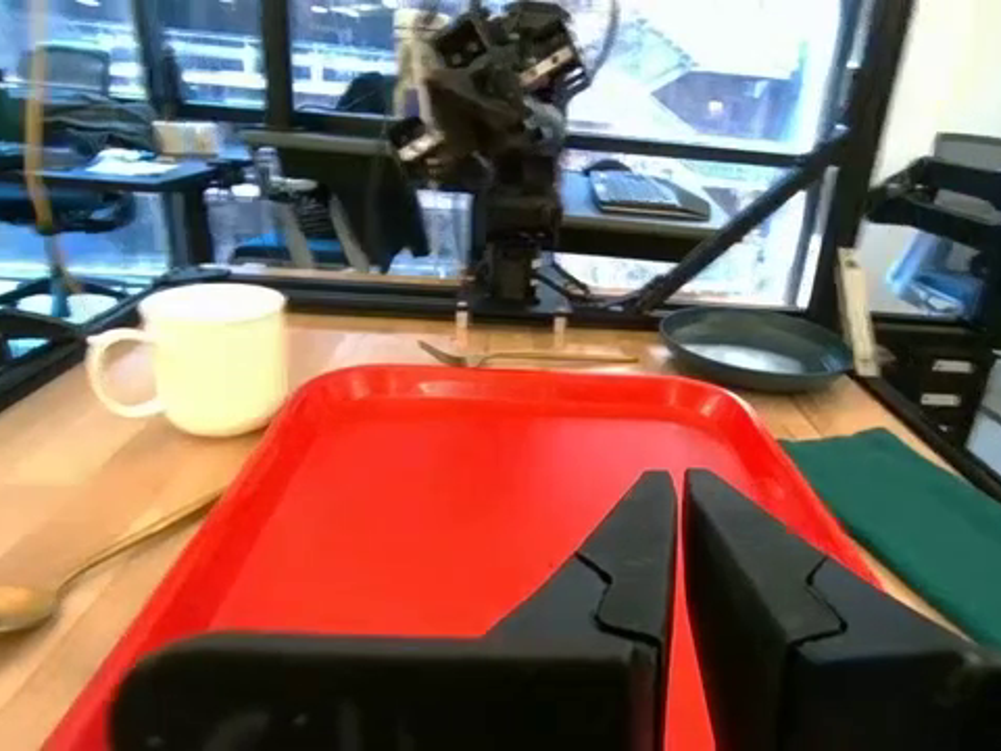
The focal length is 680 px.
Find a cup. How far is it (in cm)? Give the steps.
Location: (213, 332)
Opposite edges: (186, 286), (186, 430)
Size in pixels = 430 - 286 = 144 px
Physical size ≈ 10.3 cm
Distance = focal length × physical size / size in pixels = 680 × 10.3 / 144 = 48.6 cm
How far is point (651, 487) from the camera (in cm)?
9.7
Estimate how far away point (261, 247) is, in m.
2.390
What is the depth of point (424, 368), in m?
0.560
